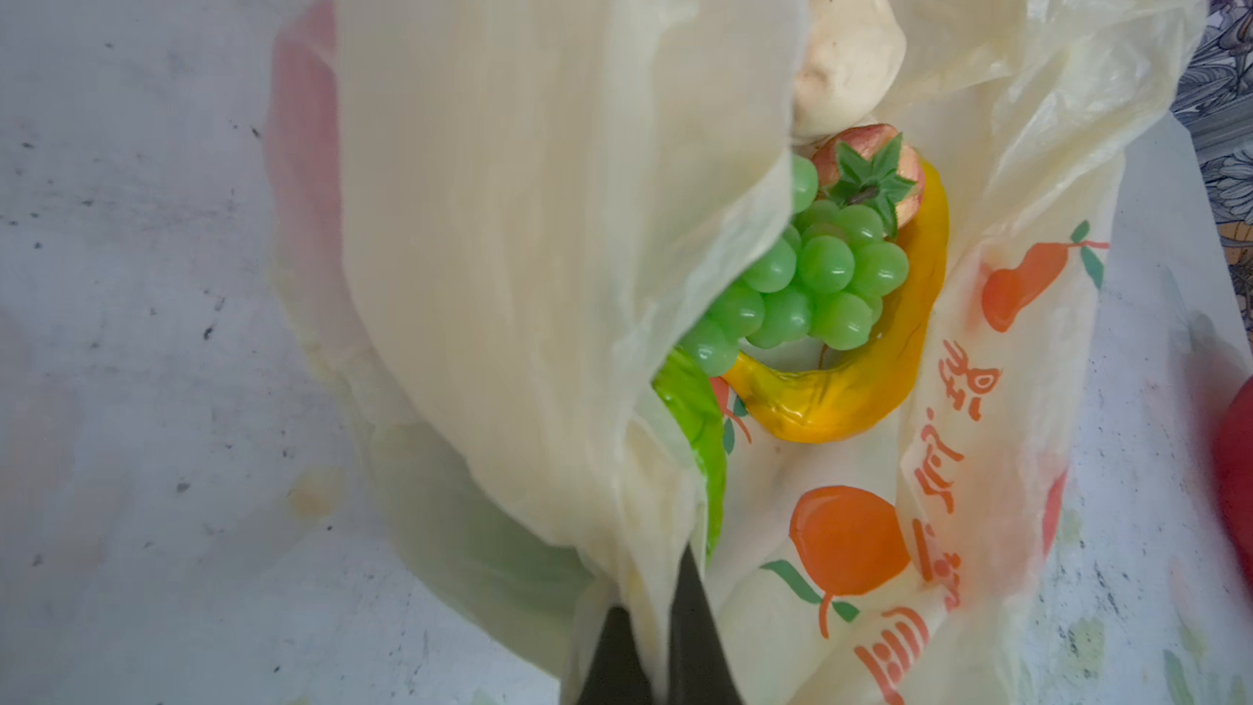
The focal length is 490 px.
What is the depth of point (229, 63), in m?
0.14
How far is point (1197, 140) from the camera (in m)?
0.66
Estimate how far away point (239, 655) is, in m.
0.12
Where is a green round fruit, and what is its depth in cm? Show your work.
Position in the image: (825, 258)
Edge pixels: (826, 235), (826, 293)
Size in the image = 293 − 235 = 58 px
True size ≈ 1.9 cm
Distance from the camera = focal length × true size / size in the image = 490 × 1.9 / 58 = 16.1 cm
